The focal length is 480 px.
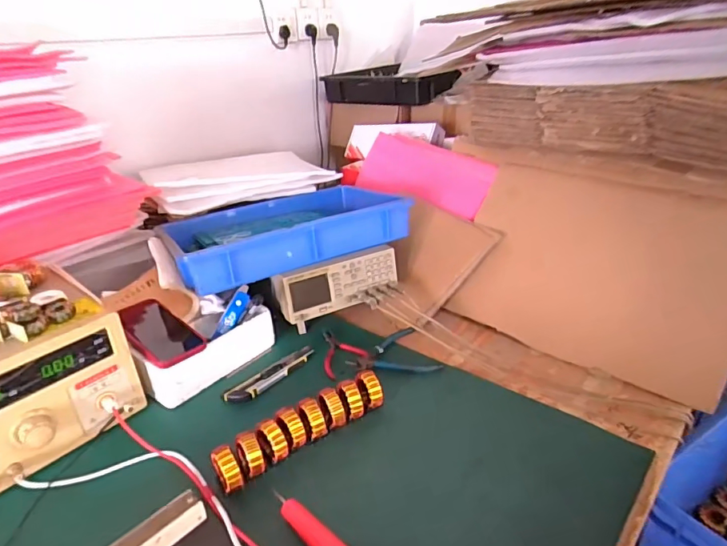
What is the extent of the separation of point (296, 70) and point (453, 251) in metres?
0.875

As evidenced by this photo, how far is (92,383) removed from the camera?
0.634 m

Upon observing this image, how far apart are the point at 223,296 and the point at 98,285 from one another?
0.768 ft

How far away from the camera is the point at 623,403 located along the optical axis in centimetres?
66.1

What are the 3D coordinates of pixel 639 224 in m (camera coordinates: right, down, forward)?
(0.540, -0.095, 0.942)

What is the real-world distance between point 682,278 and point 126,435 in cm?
100.0

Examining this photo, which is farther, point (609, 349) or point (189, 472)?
point (609, 349)

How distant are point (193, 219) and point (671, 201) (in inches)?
34.30

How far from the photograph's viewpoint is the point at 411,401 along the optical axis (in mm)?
700

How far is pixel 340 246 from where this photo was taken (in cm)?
83.9

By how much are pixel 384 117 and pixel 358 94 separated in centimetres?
10.0

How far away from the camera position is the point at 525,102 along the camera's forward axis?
0.834 m

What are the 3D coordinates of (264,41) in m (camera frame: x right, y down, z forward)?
(-0.271, -0.633, 1.314)

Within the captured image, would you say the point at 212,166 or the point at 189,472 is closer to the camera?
the point at 189,472

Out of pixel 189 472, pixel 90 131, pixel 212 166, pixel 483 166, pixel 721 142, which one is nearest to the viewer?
pixel 189 472

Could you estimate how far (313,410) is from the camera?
0.622m

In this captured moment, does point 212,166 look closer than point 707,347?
No

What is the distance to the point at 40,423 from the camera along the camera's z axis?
1.911 feet

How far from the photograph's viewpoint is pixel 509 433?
0.608m

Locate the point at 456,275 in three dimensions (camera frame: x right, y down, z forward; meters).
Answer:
(0.162, 0.005, 0.839)

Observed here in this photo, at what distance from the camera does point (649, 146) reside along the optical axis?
75.2 cm

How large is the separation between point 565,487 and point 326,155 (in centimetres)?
127.5

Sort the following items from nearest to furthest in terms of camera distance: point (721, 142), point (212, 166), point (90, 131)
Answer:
point (721, 142), point (90, 131), point (212, 166)
